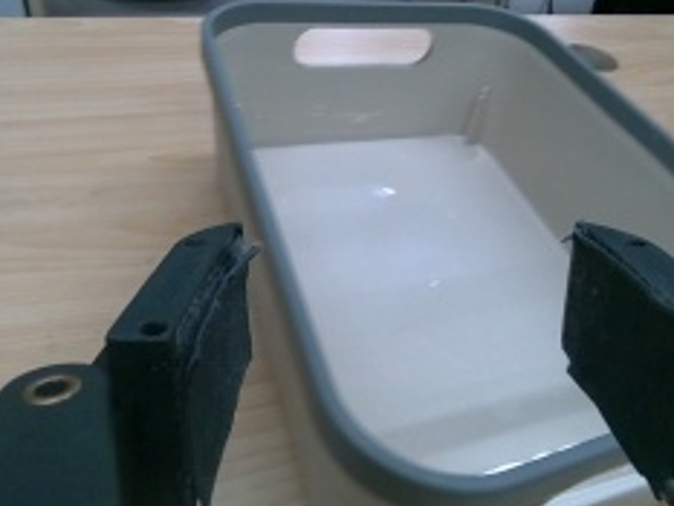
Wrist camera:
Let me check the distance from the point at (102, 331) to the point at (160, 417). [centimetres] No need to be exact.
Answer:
roughly 21 centimetres
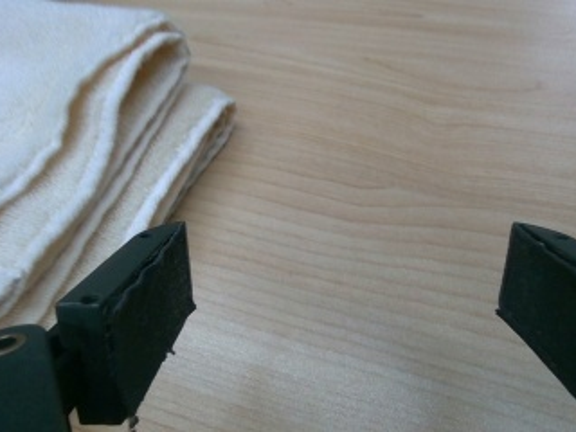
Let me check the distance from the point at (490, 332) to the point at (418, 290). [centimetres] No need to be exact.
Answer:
roughly 3 centimetres
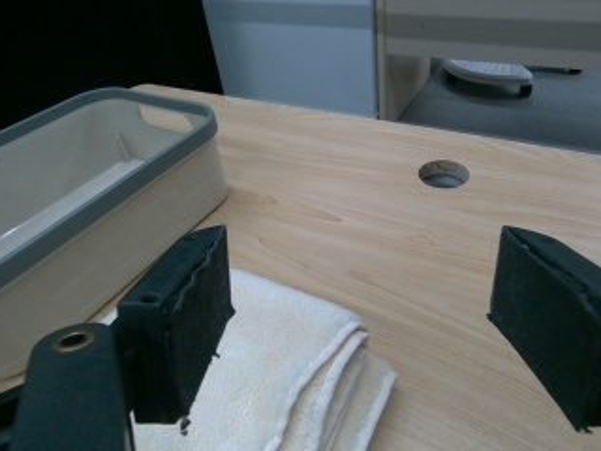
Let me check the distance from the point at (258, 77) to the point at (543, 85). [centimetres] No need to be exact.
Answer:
roughly 122 centimetres
